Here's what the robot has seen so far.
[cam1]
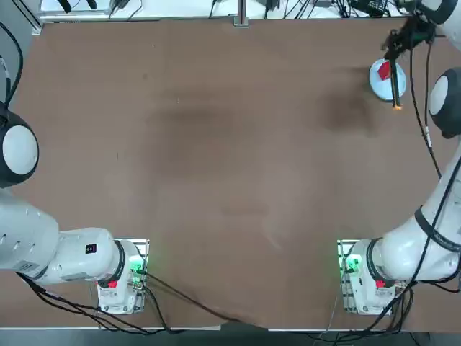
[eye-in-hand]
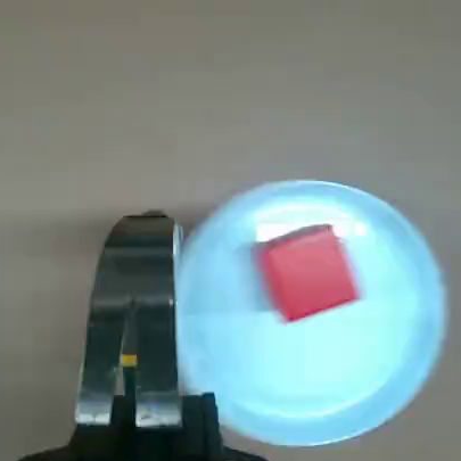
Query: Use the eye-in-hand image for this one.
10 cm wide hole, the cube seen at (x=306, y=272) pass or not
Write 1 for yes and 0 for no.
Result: 1
